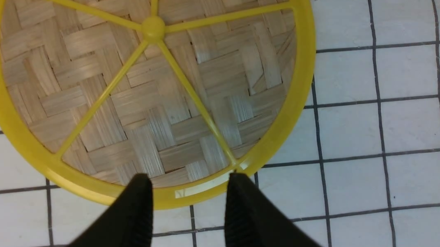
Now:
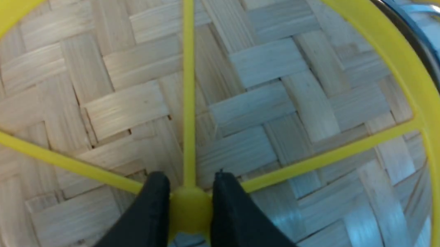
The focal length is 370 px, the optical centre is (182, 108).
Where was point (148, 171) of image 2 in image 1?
moved
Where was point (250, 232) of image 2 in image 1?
on the gripper
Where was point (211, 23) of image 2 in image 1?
out of view
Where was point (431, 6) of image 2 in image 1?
out of view
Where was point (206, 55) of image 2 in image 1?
out of view
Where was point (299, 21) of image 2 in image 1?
out of view
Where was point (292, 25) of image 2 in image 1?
out of view
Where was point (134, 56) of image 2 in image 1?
out of view
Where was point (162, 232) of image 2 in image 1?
on the gripper
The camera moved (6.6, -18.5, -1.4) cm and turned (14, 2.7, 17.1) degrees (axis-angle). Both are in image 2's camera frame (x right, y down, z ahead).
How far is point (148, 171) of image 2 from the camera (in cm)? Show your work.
In image 1: it moved, so can't triangulate
Estimated depth ≈ 11.3 cm
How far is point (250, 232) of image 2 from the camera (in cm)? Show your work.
In image 1: it moves with the camera, so can't triangulate
Estimated depth ≈ 8.1 cm
